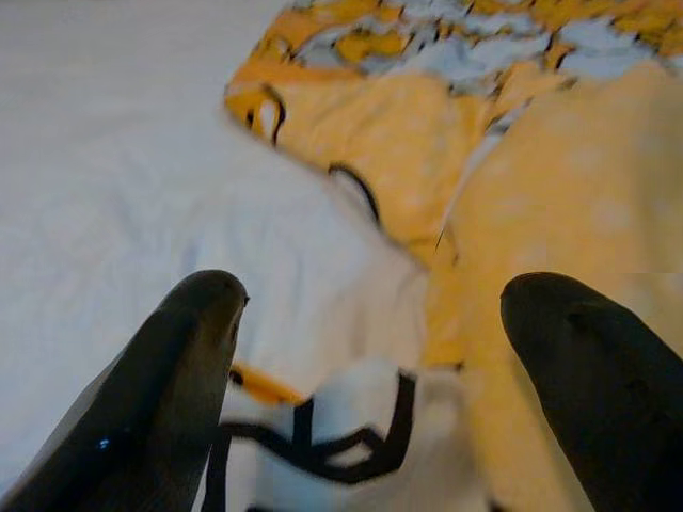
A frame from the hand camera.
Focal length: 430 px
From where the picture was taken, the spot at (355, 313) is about 248 millimetres away.
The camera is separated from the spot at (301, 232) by 293 millimetres.
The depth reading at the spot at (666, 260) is 143 millimetres.
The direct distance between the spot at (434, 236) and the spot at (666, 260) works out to 126 millimetres.
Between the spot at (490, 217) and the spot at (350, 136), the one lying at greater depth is the spot at (350, 136).
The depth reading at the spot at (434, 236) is 258 millimetres.
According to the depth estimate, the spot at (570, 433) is 80 millimetres from the camera.
